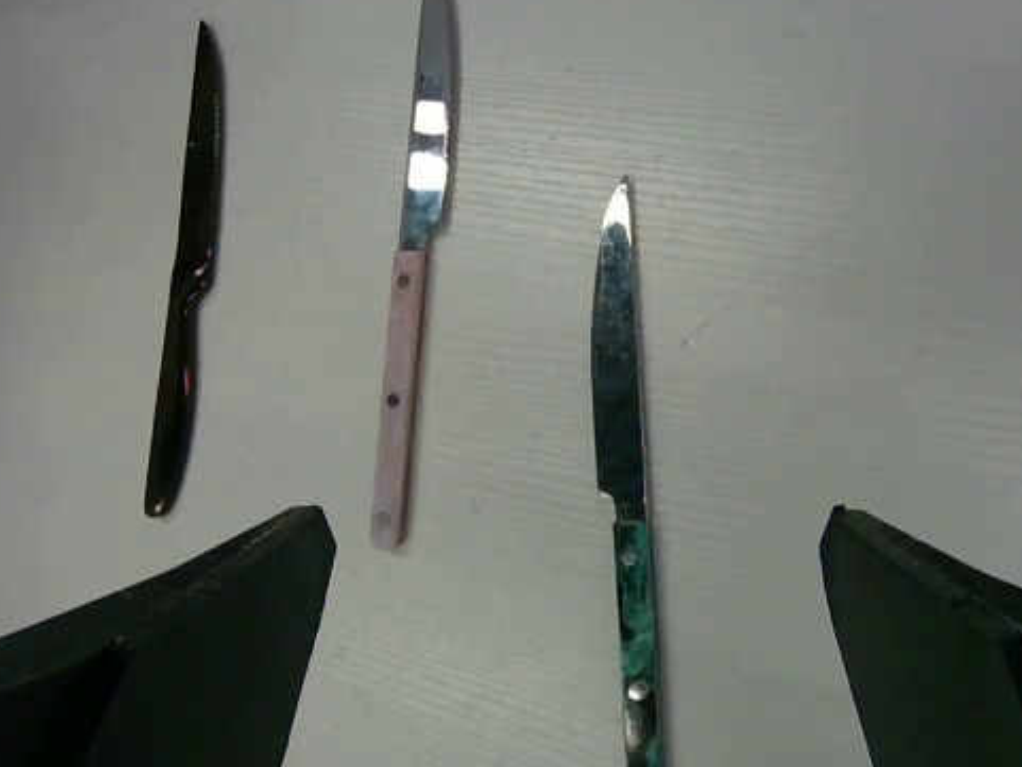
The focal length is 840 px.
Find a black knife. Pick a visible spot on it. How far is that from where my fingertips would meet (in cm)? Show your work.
Where the fingertips would meet: at (571, 526), depth ≈ 14.9 cm
Black knife: at (202, 183), depth ≈ 35.9 cm
Forward = object depth − fingertip depth = 35.9 − 14.9 = 21.0 cm
Right of the fingertips ≈ -15.9 cm
Down from the fingertips ≈ -11.8 cm
Distance = √(forward² + right² + down²) = √(21.0² + (-15.9)² + (-11.8)²) = 28.9 cm
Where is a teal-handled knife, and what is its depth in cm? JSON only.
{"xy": [617, 406], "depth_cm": 29.2}
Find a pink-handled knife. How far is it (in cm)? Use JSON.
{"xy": [434, 88], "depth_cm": 32.1}
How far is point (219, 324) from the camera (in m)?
0.36
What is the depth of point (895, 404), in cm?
26.3
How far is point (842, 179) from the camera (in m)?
0.27
